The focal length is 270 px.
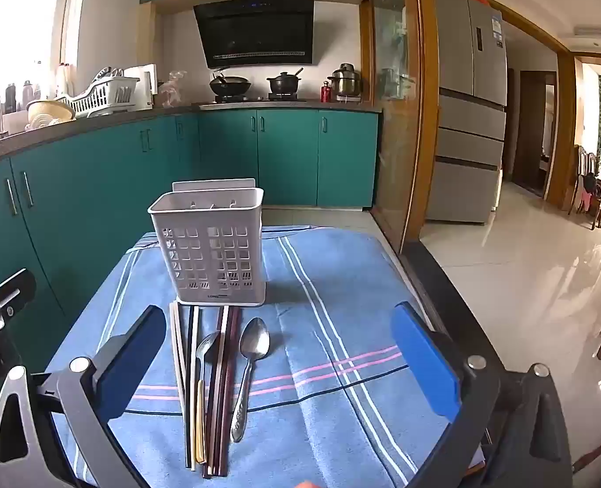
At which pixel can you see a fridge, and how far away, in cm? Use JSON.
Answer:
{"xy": [468, 106], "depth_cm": 144.2}

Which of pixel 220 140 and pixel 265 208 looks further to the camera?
pixel 265 208

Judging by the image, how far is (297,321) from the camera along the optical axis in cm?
35.9

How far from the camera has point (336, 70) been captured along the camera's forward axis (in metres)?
1.811

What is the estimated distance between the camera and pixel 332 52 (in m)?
1.843

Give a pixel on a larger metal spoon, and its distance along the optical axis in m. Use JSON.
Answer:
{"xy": [248, 365], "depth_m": 0.286}

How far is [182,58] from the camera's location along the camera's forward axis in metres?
1.773

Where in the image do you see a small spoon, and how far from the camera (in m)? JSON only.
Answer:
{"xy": [205, 348], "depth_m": 0.282}

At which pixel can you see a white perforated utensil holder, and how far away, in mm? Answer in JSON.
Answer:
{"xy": [212, 247], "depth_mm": 324}

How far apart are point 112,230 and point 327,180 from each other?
1428mm

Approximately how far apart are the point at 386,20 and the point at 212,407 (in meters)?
2.080

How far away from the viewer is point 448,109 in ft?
4.815

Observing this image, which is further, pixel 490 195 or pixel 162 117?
pixel 490 195

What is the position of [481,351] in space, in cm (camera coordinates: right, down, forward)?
(72.0, 42.9, 83.1)

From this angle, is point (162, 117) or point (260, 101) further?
point (260, 101)

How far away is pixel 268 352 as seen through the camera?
0.308 meters

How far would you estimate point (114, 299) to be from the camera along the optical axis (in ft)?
1.166

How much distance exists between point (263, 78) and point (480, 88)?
1706 mm

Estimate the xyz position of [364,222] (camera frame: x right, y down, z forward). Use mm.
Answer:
(448, -143, 1845)

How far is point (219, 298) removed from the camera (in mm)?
370

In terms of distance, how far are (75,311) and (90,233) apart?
0.268 metres

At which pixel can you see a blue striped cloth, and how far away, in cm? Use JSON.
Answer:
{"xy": [327, 406], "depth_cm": 24.4}
